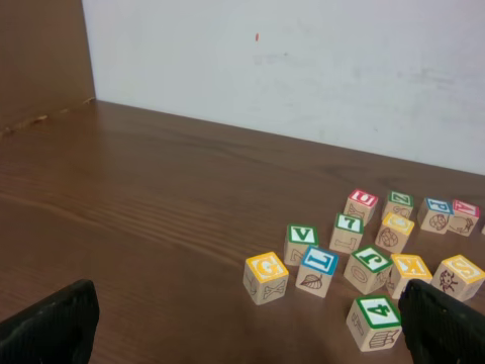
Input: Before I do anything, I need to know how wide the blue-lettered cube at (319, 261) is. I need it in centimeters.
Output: 3.0 centimeters
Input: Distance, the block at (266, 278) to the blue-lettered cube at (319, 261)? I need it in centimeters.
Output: 5.7 centimeters
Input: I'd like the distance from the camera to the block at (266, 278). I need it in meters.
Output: 0.282 meters
